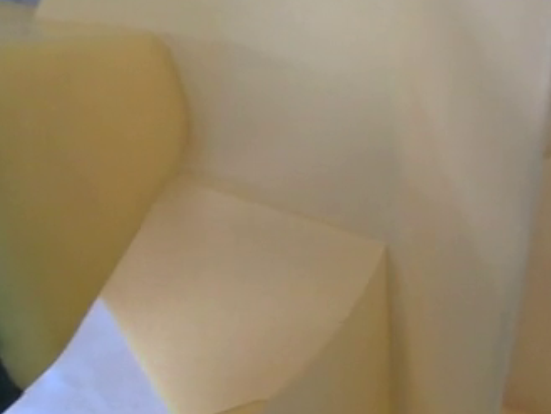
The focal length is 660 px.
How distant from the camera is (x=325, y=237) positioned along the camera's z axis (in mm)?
93

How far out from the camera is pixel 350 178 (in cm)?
8.9

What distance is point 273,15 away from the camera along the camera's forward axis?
0.089 metres

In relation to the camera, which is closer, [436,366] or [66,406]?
[436,366]

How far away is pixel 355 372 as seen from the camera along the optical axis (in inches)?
3.43

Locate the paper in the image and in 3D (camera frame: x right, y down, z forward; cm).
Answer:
(387, 25), at (1.4, -2.3, 8.2)

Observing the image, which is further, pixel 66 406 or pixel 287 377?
pixel 66 406

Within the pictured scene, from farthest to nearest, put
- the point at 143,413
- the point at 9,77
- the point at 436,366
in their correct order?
the point at 143,413
the point at 436,366
the point at 9,77

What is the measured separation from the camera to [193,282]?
10.7cm

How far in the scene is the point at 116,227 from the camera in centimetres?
8.1

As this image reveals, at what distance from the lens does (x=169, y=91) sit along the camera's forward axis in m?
0.093

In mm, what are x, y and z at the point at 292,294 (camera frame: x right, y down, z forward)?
(3, 13, 98)

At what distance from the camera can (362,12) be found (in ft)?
0.273

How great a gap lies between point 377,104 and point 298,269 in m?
0.027

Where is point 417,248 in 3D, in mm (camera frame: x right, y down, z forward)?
(19, 6, 86)

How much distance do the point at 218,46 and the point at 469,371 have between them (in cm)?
5.6

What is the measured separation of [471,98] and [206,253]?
4.8cm
